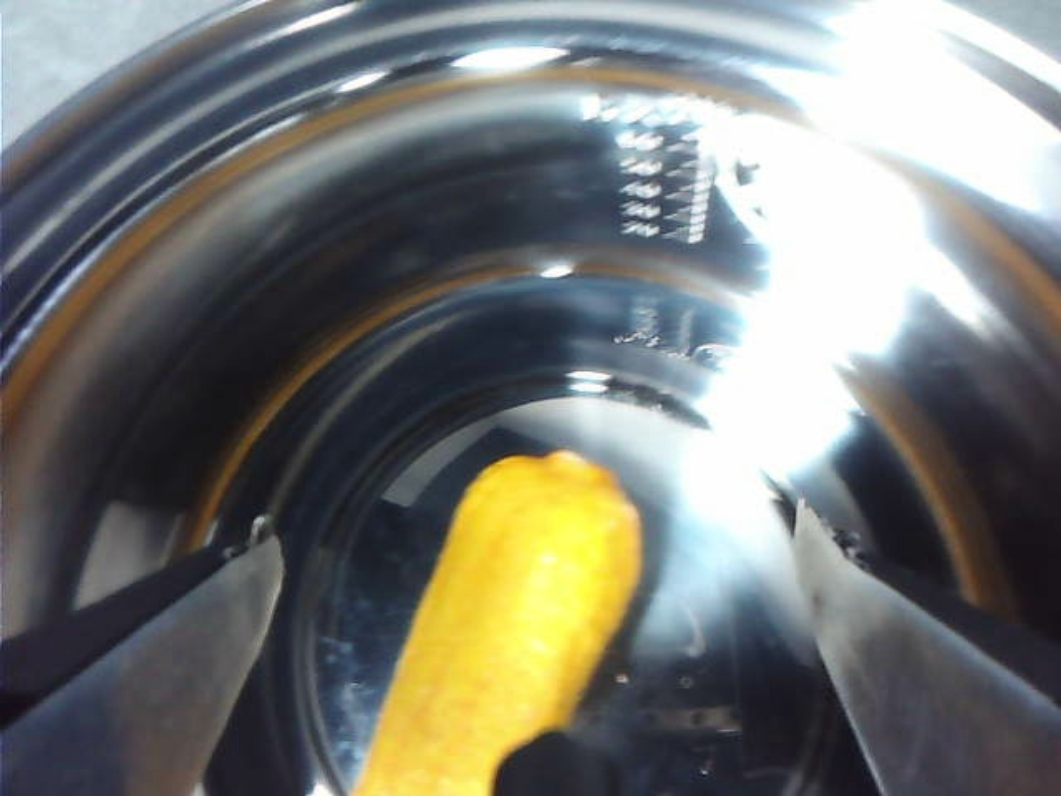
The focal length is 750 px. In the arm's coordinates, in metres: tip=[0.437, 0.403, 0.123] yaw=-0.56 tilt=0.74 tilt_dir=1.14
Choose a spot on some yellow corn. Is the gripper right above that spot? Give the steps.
Yellow corn: at (516, 616)
Where the gripper would land: (548, 549)
Gap right in the image ≈ -0.006 m
Gap up in the image ≈ -0.012 m
Image right, in the arm's axes = (cos(yaw), sin(yaw)) = (cos(-0.56), sin(-0.56)) = (0.847, -0.531)
Image up, in the arm's axes = (-sin(yaw), cos(yaw)) = (0.531, 0.847)
Move = gap right * image right + gap up * image up = -0.006 * (0.847, -0.531) + (-0.012) * (0.531, 0.847) = (-0.011, -0.007) m
Goal = tip + move = (0.437, 0.403) + (-0.011, -0.007) = (0.426, 0.396) m
Length of the move = sqrt((-0.011)^2 + (-0.007)^2) = 0.013 m
Lined up (within 0.02 m)? 0.013 < 0.02, so yes
